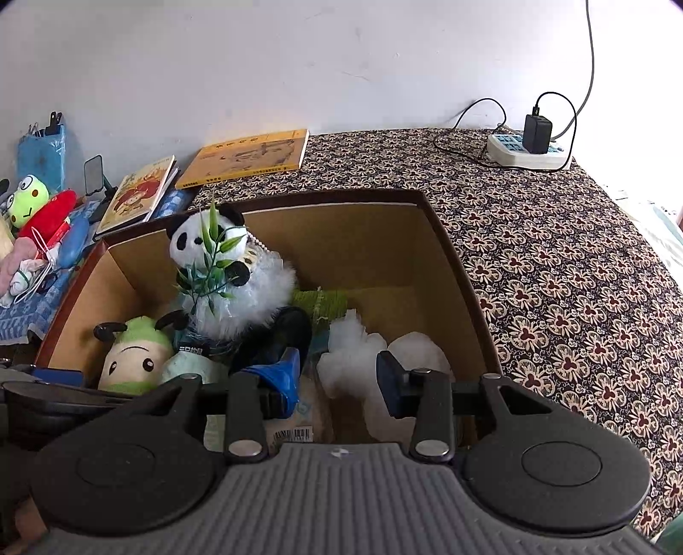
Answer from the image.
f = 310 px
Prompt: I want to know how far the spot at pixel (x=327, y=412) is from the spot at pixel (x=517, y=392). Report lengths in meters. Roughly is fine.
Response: 0.15 m

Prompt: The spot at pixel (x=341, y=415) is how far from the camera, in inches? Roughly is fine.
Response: 8 in

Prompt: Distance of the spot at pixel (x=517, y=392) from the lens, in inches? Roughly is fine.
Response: 3 in

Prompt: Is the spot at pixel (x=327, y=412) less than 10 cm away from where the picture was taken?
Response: Nope

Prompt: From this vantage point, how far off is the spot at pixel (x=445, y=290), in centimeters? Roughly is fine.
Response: 21 cm

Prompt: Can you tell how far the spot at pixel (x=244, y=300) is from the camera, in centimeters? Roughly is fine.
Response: 23 cm

